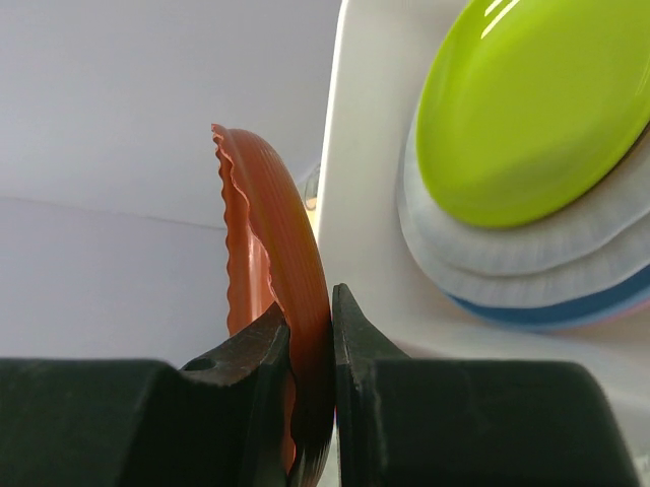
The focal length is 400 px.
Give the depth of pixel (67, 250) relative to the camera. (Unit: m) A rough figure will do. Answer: 0.83
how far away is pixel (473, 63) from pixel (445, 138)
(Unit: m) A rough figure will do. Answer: 0.05
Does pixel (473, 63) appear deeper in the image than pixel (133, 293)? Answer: No.
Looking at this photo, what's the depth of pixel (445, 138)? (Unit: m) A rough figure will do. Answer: 0.25
